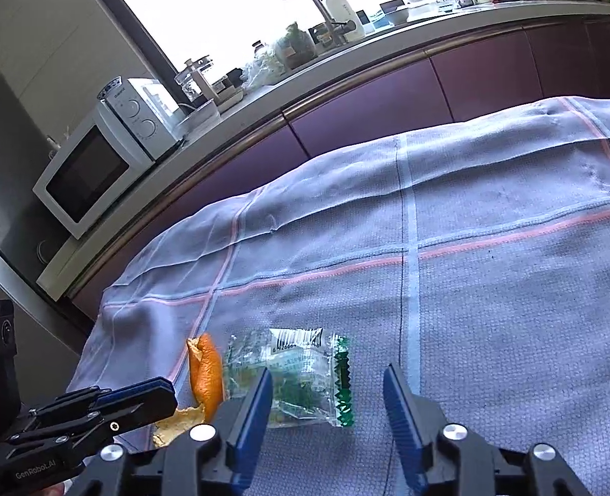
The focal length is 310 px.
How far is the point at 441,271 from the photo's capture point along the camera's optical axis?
14.9cm

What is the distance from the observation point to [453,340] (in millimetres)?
118

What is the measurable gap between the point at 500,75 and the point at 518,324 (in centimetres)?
73.9

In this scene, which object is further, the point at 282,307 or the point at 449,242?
the point at 282,307

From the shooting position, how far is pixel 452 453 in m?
0.059

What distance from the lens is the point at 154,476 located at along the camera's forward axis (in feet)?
0.189

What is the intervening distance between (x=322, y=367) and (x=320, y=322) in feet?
0.176

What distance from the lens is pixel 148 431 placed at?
16.8 centimetres

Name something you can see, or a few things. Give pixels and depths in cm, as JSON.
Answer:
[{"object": "wrapper", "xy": [297, 378], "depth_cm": 11.5}, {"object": "tablecloth", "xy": [552, 301], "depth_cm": 10.2}, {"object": "microwave", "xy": [89, 173], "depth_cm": 70.4}, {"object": "peel", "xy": [208, 378], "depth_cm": 15.6}]

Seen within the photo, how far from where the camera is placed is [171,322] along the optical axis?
0.255 m

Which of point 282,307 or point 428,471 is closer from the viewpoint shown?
point 428,471

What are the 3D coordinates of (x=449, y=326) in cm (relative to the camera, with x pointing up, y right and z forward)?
(-3.3, 6.4, 12.4)

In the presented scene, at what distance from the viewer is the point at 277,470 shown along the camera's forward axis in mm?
112

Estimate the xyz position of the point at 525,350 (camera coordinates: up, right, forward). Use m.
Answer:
(-0.037, 0.087, 0.096)

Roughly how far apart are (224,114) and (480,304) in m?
0.849

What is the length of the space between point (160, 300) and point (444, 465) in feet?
0.979

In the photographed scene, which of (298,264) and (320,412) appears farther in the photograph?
(298,264)

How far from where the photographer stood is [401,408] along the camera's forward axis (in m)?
0.082
